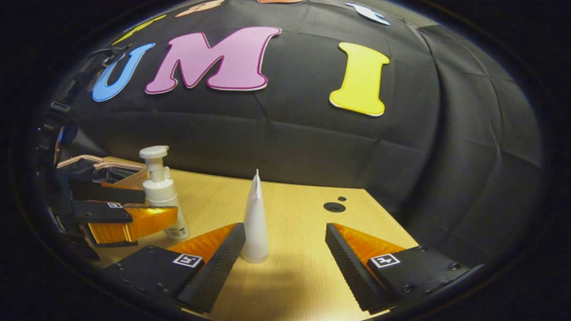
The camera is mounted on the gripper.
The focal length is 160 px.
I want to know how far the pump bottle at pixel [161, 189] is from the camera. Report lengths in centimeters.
Roughly 15.4 centimeters from the viewpoint.
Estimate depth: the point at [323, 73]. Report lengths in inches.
13.7 inches, roughly.
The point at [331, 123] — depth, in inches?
It's about 16.4 inches away.
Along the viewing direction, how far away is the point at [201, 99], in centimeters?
Maybe 36.4 centimeters.
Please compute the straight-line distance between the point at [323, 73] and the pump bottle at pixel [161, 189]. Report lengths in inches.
About 17.2 inches, straight-line.
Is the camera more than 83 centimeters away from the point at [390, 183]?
No.
